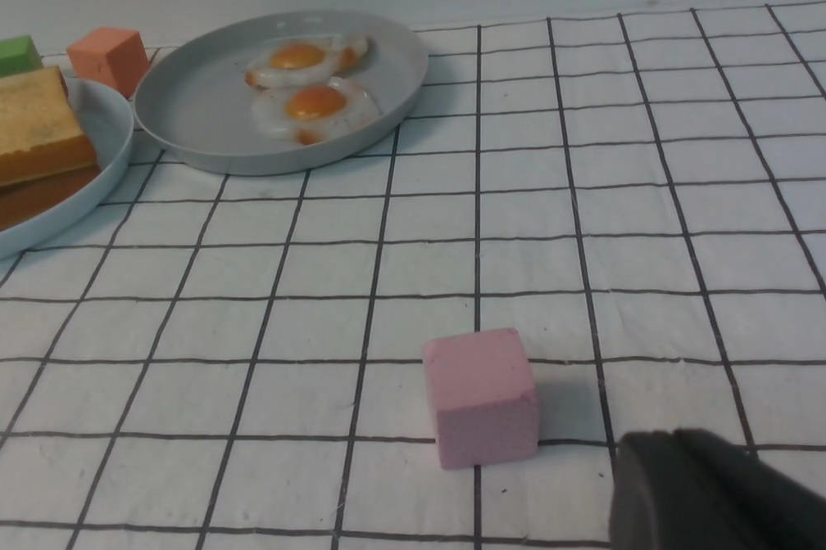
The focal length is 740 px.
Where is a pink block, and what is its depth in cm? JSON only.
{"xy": [477, 367], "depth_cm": 25.6}
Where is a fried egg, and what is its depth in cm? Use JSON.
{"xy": [306, 115], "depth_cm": 45.4}
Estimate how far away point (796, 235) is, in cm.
33.4
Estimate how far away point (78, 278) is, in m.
0.383
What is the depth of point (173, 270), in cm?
37.7
